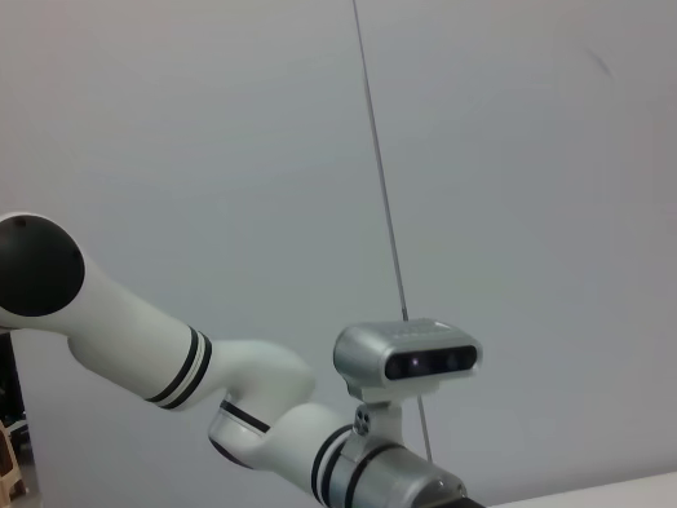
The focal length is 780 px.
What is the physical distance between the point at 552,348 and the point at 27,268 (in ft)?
1.90

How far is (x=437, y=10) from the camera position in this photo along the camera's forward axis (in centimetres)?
82.9

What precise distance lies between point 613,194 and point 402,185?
0.751 ft

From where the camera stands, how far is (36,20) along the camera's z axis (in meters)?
0.82

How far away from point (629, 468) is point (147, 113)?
65.2 centimetres

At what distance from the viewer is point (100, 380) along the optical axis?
0.84 m

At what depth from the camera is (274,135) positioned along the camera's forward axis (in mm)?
833

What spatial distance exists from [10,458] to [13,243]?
8.276 ft

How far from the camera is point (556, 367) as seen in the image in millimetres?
861

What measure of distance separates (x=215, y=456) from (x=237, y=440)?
0.967 ft

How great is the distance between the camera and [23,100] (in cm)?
82.4

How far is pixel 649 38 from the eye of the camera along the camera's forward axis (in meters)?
0.84

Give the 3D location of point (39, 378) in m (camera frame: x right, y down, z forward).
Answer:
(-0.319, 0.133, 0.842)

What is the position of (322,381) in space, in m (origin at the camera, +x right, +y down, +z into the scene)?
(-0.018, 0.140, 0.851)

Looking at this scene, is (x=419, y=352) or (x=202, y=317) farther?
(x=202, y=317)

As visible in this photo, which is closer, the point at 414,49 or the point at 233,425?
the point at 233,425

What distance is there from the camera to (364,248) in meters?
0.84

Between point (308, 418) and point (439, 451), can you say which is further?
point (439, 451)

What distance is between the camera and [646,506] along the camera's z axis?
0.82m

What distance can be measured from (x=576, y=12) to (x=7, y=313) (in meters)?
0.64

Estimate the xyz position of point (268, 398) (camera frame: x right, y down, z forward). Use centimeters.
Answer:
(-5.2, 10.8, 58.1)
